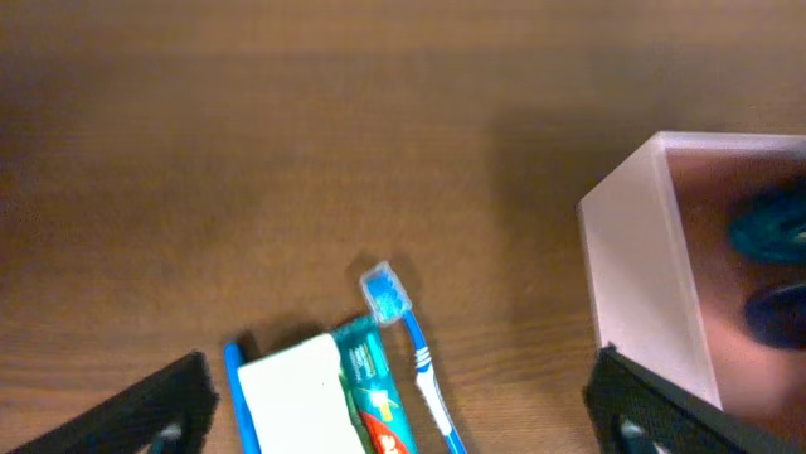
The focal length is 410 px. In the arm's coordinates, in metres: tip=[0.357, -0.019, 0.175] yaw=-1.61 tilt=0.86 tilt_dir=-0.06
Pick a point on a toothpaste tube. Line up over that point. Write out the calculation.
Toothpaste tube: at (365, 365)
Going straight down, the gripper lands at: (395, 390)
Offset right in the image ≈ -0.018 m
Offset up in the image ≈ 0.014 m
Image right, in the arm's axes = (cos(yaw), sin(yaw)) = (cos(-1.61), sin(-1.61)) = (-0.039, -0.999)
Image up, in the arm's axes = (-sin(yaw), cos(yaw)) = (0.999, -0.039)
Move = offset right * image right + offset up * image up = -0.018 * (-0.039, -0.999) + 0.014 * (0.999, -0.039) = (0.015, 0.017) m
Target = tip + move = (0.357, -0.019) + (0.015, 0.017) = (0.372, -0.002) m
Distance to move = sqrt(0.015^2 + 0.017^2) = 0.023 m
Lined up before moving (within 0.02 m)? 0.023 >= 0.02, so no
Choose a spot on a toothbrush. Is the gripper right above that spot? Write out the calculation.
Toothbrush: at (382, 288)
Going straight down, the gripper lands at: (395, 390)
Offset right in the image ≈ -0.009 m
Offset up in the image ≈ 0.063 m
Image right, in the arm's axes = (cos(yaw), sin(yaw)) = (cos(-1.61), sin(-1.61)) = (-0.039, -0.999)
Image up, in the arm's axes = (-sin(yaw), cos(yaw)) = (0.999, -0.039)
Move = offset right * image right + offset up * image up = -0.009 * (-0.039, -0.999) + 0.063 * (0.999, -0.039) = (0.063, 0.007) m
Target = tip + move = (0.357, -0.019) + (0.063, 0.007) = (0.420, -0.012) m
Distance to move = sqrt(0.063^2 + 0.007^2) = 0.063 m
Lined up (within 0.02 m)? 0.063 >= 0.02, so no
